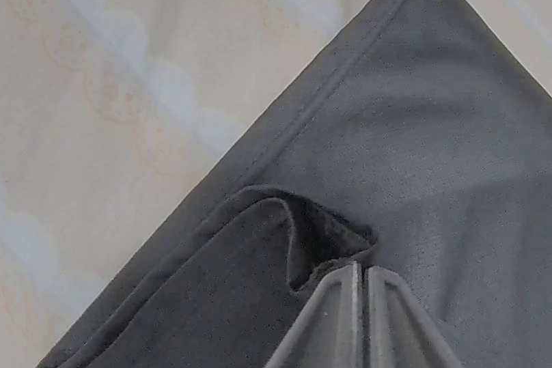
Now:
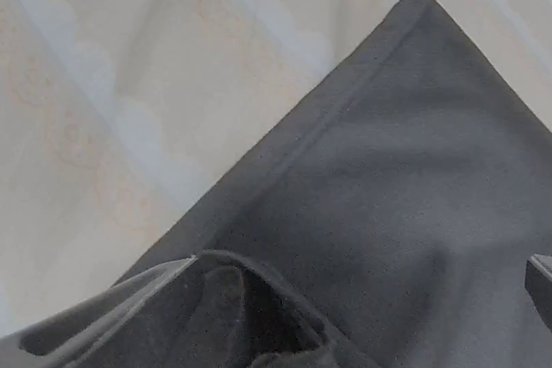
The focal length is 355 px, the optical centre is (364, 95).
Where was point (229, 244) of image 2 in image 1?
[268, 181]
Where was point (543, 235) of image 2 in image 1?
[536, 177]
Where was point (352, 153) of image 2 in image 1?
[365, 101]
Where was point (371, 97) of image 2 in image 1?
[379, 52]
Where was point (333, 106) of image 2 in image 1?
[346, 60]
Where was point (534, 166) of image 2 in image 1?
[525, 115]
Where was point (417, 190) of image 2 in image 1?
[424, 134]
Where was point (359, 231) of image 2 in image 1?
[376, 170]
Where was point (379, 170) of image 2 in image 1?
[390, 116]
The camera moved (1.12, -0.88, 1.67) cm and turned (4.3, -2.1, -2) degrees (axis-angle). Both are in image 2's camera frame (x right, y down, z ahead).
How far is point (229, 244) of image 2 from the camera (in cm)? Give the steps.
Match in image 1: (268, 181)
Lens distortion: too large to triangulate
Depth ≈ 10.9 cm
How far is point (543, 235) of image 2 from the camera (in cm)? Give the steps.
Match in image 1: (536, 177)
Lens distortion: too large to triangulate
Depth ≈ 17.3 cm
